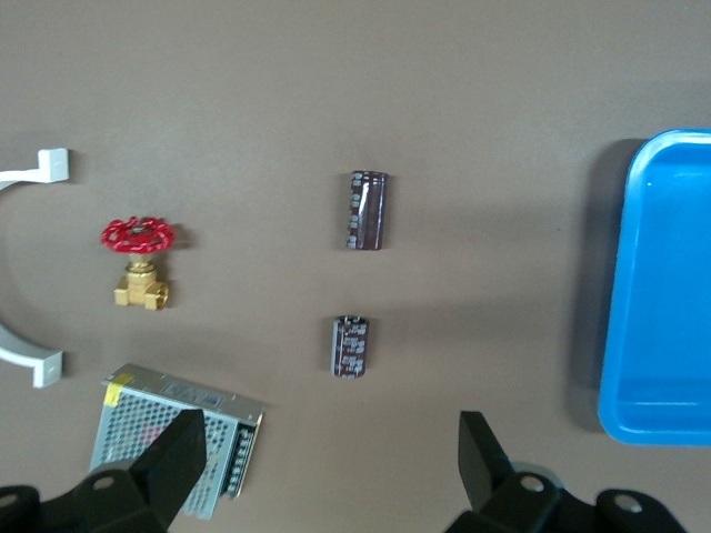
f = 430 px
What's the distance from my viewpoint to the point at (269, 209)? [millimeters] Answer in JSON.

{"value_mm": 362}

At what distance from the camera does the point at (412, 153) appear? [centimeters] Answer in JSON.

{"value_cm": 35.5}

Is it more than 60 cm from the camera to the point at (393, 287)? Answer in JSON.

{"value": false}

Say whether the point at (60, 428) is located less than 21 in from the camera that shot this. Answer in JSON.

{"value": true}

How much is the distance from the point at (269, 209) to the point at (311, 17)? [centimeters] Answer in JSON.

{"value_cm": 15.5}

